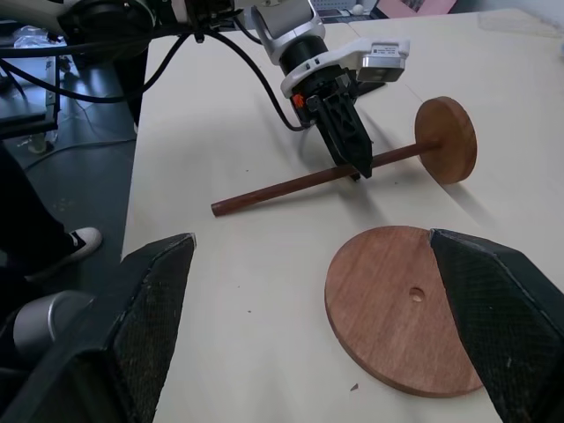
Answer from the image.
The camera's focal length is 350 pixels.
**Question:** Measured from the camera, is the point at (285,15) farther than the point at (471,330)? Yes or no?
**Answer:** Yes.

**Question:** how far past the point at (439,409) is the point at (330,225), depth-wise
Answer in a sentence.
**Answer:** Relative to the camera, the point at (330,225) is deeper than the point at (439,409) by 4.0 in.

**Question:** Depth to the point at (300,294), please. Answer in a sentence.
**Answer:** The camera is separated from the point at (300,294) by 10.7 in.

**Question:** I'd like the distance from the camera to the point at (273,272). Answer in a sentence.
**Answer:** The point at (273,272) is at a depth of 11.2 in.

